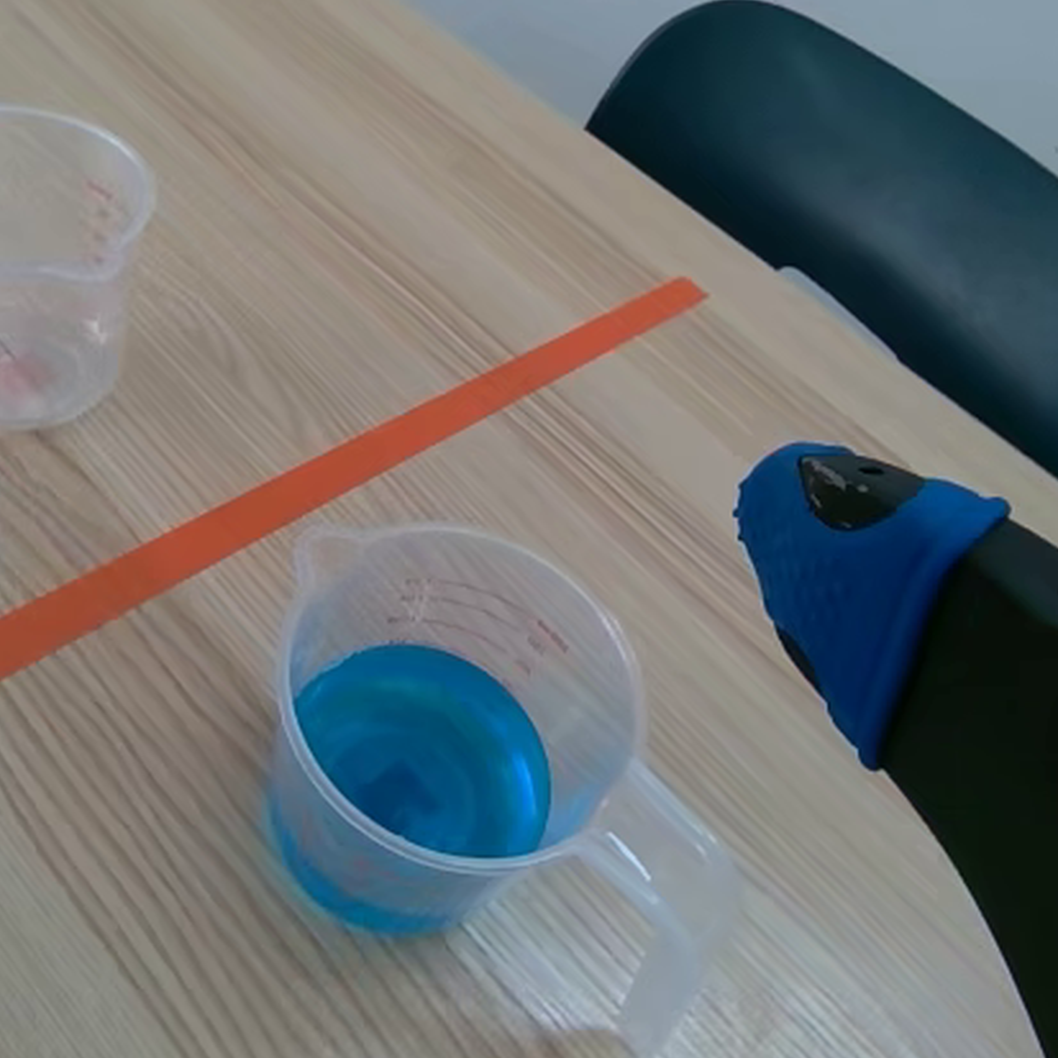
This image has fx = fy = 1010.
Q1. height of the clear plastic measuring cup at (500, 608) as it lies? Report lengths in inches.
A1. It's 3.4 inches tall.

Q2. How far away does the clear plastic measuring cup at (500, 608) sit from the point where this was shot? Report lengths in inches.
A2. That's 11.3 inches.

